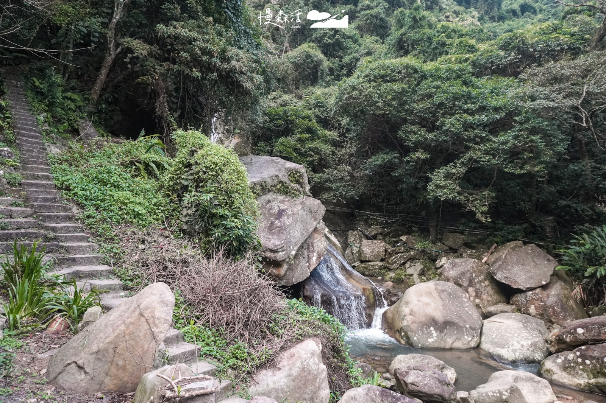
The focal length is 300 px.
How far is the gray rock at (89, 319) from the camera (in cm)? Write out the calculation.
Edge pixels: (78, 325), (101, 310)
Physical size ≈ 31.0 cm
Size in the image = sqrt((101 - 78)^2 + (325 - 310)^2) = 27 px
Distance = focal length * physical size / size in the image = 300 * 31.0 / 27 = 344.4 cm
